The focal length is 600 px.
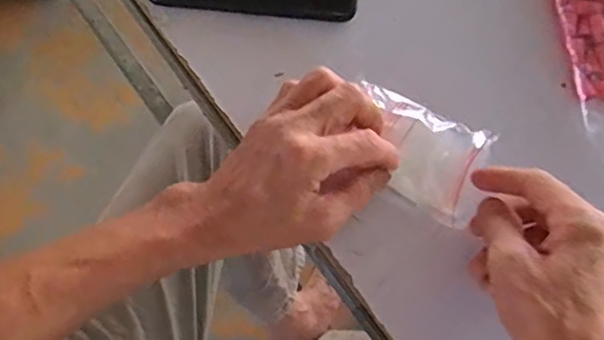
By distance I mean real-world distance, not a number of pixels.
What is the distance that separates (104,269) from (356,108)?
7.45 inches

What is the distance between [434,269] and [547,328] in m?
0.11

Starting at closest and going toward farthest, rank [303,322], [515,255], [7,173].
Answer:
[515,255]
[303,322]
[7,173]

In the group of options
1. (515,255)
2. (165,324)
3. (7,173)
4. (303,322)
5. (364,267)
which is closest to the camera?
(515,255)

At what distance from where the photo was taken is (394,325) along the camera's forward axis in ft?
1.39

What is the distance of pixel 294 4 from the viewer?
1.491ft

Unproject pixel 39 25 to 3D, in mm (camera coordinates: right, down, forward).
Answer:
(-591, -326, 1287)

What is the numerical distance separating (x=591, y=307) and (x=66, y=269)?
29.4 cm

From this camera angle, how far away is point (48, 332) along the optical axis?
1.173 feet

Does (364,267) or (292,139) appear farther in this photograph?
(364,267)

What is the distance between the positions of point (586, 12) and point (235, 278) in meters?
0.47

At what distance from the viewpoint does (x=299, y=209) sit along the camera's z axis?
377mm

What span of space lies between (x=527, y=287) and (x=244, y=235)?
164mm

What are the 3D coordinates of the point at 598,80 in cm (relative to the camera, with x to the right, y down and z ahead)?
(20.8, -6.3, 45.9)

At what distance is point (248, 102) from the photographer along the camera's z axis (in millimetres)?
449

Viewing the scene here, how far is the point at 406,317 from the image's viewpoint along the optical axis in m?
0.43

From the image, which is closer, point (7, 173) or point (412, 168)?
point (412, 168)

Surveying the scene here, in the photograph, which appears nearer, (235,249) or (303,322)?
(235,249)

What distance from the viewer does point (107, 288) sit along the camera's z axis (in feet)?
1.20

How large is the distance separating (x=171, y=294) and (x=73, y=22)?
3.098ft

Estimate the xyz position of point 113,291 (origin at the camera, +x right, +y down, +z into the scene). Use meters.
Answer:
(-0.120, 0.077, 0.368)

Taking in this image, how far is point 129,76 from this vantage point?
1.11m

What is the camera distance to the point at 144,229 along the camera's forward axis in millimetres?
379
